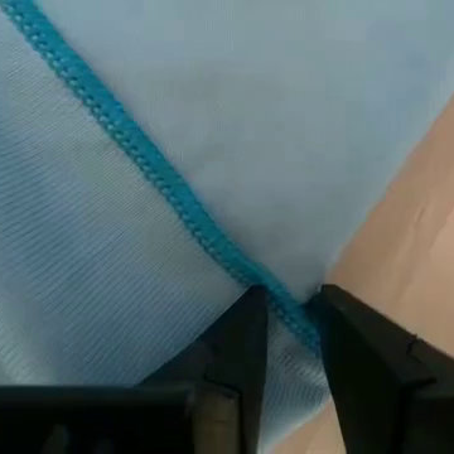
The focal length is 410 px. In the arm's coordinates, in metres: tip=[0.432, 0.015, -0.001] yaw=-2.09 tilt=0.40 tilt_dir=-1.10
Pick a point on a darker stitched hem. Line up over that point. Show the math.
Darker stitched hem: at (150, 162)
Spot straight below the gripper: (286, 302)
Gap right in the image ~ -0.036 m
Gap up in the image ~ 0.037 m
Image right, in the arm's axes = (cos(yaw), sin(yaw)) = (cos(-2.09), sin(-2.09)) = (-0.496, -0.868)
Image up, in the arm's axes = (-sin(yaw), cos(yaw)) = (0.868, -0.496)
Move = gap right * image right + gap up * image up = -0.036 * (-0.496, -0.868) + 0.037 * (0.868, -0.496) = (0.050, 0.013) m
Target = tip + move = (0.432, 0.015) + (0.050, 0.013) = (0.482, 0.028) m
Distance to move = sqrt(0.050**2 + 0.013**2) = 0.052 m
Lined up before moving (within 0.02 m)? 0.052 >= 0.02, so no
